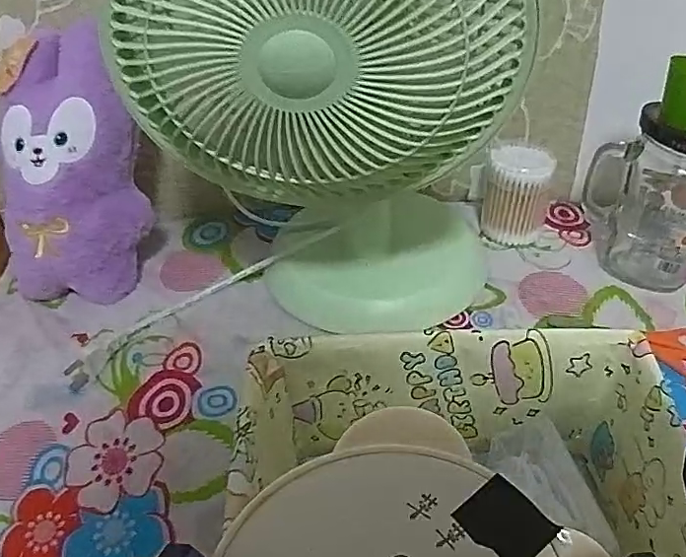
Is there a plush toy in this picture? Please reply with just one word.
Yes
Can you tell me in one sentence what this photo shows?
A light green fan stands on a flower-patterned surface with a purple plush toy, a container of cotton swabs, a glass mug-style jar, and a yellow patterned bin holding a cream-colored round object.
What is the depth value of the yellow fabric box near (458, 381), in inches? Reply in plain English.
Depth: 11.5 inches.
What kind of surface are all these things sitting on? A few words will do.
A table with a colorful floral covering
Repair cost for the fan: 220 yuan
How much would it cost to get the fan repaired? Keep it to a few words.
220 yuan
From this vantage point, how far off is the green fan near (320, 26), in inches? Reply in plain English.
Estimated at 9.7 inches.
